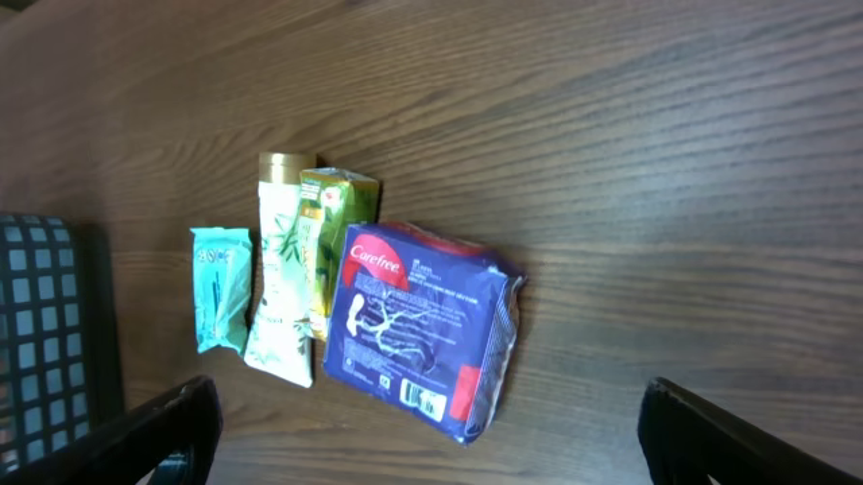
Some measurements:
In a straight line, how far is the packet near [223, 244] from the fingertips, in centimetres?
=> 39.3 cm, roughly.
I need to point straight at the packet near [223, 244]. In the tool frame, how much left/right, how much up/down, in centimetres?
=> Go 20.4 cm left and 11.1 cm down.
